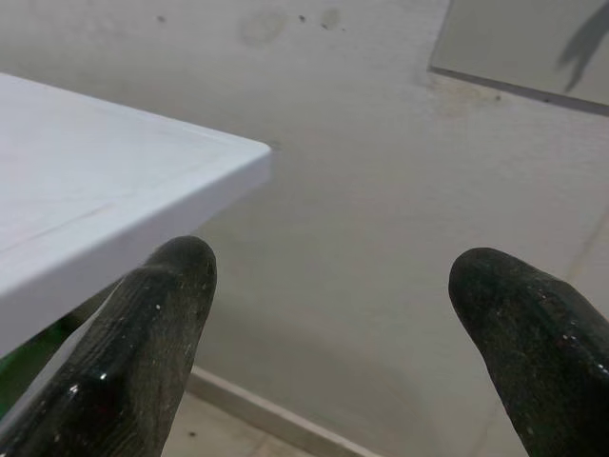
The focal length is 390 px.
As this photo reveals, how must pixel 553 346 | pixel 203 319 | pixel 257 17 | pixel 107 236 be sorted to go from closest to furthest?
pixel 553 346, pixel 203 319, pixel 107 236, pixel 257 17

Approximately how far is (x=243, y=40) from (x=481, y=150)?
361 millimetres

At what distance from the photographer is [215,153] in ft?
1.42

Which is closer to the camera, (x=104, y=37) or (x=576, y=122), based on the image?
(x=576, y=122)

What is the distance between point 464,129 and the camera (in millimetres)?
489

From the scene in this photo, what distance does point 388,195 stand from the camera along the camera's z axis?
562 millimetres

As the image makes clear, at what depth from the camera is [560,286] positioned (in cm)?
7.2

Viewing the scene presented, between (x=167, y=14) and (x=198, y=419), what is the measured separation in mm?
856

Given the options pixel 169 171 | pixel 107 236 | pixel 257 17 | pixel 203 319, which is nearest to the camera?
pixel 203 319

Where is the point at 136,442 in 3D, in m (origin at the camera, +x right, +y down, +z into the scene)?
(-0.027, 0.034, 0.060)

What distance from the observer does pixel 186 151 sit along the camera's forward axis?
0.43m

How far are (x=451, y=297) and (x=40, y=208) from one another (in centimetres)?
31.0

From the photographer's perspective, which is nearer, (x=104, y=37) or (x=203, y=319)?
(x=203, y=319)

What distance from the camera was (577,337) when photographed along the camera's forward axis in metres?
0.06

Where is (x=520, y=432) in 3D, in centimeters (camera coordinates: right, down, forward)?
(4.2, 4.0, 7.4)

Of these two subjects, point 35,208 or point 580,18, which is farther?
point 580,18

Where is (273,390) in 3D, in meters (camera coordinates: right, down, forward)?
(-0.073, 0.359, 0.849)

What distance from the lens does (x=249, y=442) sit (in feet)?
2.95

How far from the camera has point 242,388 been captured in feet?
2.91

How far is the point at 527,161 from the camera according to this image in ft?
1.56

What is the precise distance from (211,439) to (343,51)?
0.86 metres

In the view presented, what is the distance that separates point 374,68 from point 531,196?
0.26m

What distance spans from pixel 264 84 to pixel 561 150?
1.311ft
